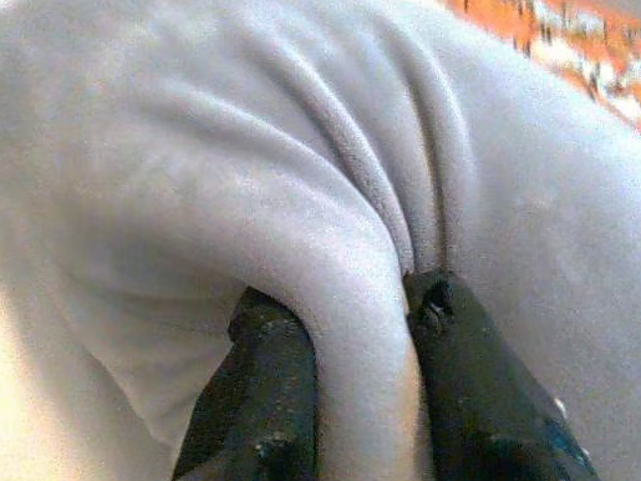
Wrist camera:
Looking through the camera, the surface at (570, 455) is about 5.7 centimeters away.
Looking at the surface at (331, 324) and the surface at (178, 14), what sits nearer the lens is the surface at (331, 324).
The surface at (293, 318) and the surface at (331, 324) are 0.7 centimeters apart.
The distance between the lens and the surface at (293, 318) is 7.5 centimeters.
